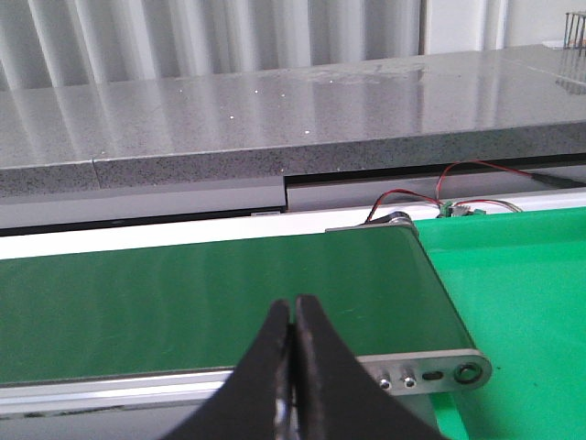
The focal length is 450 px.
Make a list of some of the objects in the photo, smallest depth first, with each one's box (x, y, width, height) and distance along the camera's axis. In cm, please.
dark green board: [0, 226, 472, 158]; 31.5 cm
small green connector: [439, 201, 14, 16]; 53.0 cm
grey stone slab: [0, 162, 100, 36]; 54.2 cm

